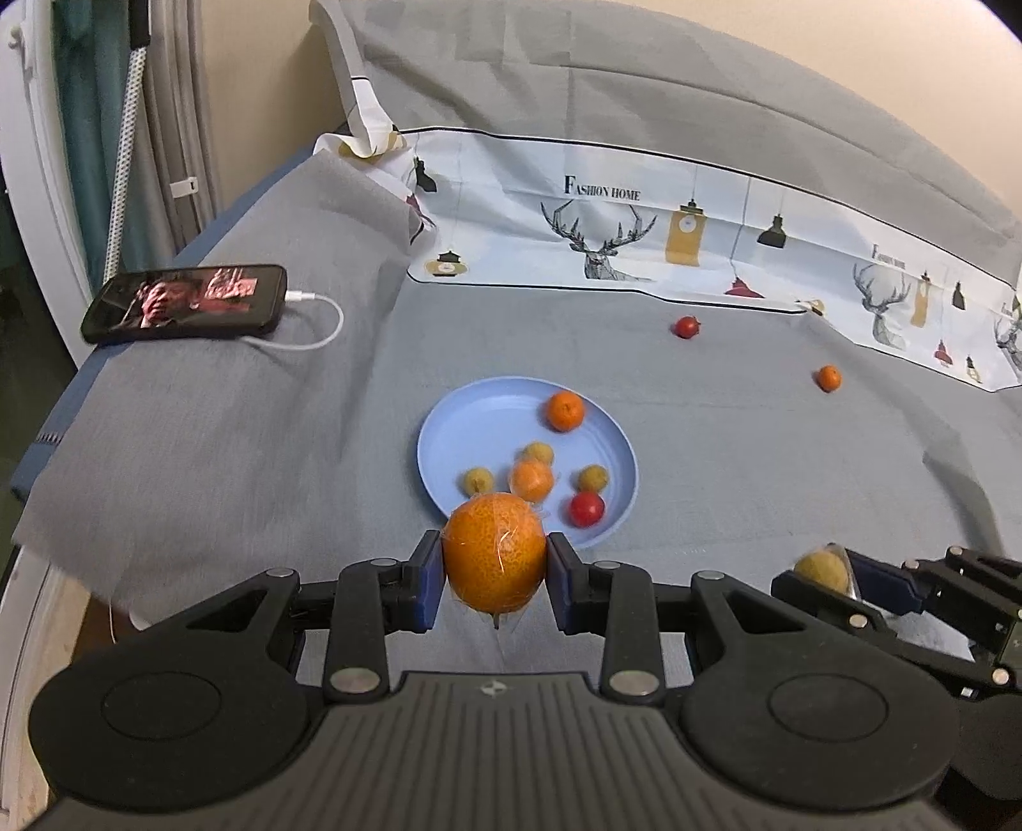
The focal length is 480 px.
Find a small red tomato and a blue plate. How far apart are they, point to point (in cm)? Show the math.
Small red tomato: at (587, 506), depth ~ 38.7 cm
Blue plate: at (480, 425), depth ~ 45.1 cm
Gap across the image ~ 11.3 cm
Depth gap = 45.1 - 38.7 = 6.4 cm
Total distance = sqrt(gap across the image**2 + depth gap**2) = sqrt(11.3**2 + 6.4**2) = 13.0 cm
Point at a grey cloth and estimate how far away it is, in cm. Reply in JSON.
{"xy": [204, 465], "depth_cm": 23.2}
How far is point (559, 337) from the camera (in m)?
0.577
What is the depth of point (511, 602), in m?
0.130
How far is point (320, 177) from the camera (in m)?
0.407
